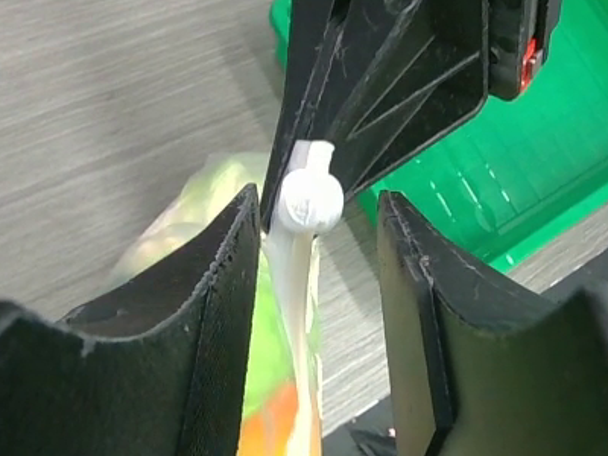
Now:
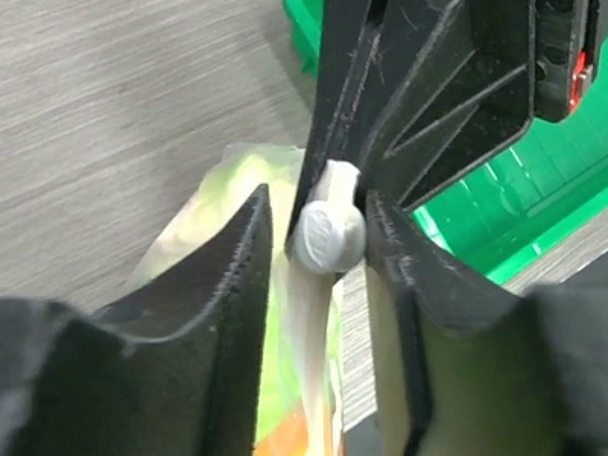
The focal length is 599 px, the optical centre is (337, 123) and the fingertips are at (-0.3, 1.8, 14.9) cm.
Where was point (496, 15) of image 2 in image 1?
[452, 9]
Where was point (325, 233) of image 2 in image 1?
[305, 196]
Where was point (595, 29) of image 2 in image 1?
[544, 20]
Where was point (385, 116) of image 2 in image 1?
[347, 106]
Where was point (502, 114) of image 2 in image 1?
[459, 93]
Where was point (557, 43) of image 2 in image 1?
[508, 34]
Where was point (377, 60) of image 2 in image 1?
[340, 55]
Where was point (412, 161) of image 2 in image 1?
[374, 140]
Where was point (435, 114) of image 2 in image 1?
[395, 99]
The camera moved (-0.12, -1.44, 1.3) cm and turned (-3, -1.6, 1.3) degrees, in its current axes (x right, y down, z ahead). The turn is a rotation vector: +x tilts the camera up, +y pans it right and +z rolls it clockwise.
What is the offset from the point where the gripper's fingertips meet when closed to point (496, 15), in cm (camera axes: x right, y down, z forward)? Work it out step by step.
In image 1: (452, 9)
Lens distortion: small
Corrected for the turn = (452, 9) rotated by (3, 1.6, -1.3) degrees = (468, -27)
Parallax in y = -27 - 15 = -42 px
Pixels from centre = -27 - 123 = -150 px
Depth = (focal length * move down - pixels from centre * move ahead) / parallax = (599 * (-1.44) - (-150) * 1.3) / (-42) = (-862.56 - (-195)) / (-42) = -667.56 / (-42) = 15.9 cm
Right of the camera = (x - centre x) * depth / focal length = (496 - 337) * 15.9 / 599 = 4.2 cm
Down from the camera = (y - centre y) * depth / focal length = (15 - 123) * 15.9 / 599 = -2.9 cm
From the fingertips = (right, down, depth) - fingertips = (4.2, -2.9, 15.9) - (-0.3, 1.8, 14.9) = (4.5, -4.7, 1.0) cm
Between the fingers? no
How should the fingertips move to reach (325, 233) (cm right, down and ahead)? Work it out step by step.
In image 1: (305, 196)
Lens distortion: small
Corrected for the turn = (305, 196) rotated by (3, 1.6, -1.3) degrees = (323, 165)
Parallax in y = 165 - 233 = -68 px
Pixels from centre = 165 - 123 = 42 px
Depth = (focal length * move down - pixels from centre * move ahead) / parallax = (599 * (-1.44) - 42 * 1.3) / (-68) = (-862.56 - 54.6) / (-68) = -917.16 / (-68) = 13.5 cm
Right of the camera = (x - centre x) * depth / focal length = (325 - 337) * 13.5 / 599 = -0.3 cm
Down from the camera = (y - centre y) * depth / focal length = (233 - 123) * 13.5 / 599 = 2.5 cm
From the fingertips = (right, down, depth) - fingertips = (-0.3, 2.5, 13.5) - (-0.3, 1.8, 14.9) = (0.0, 0.7, -1.4) cm
Between the fingers? yes
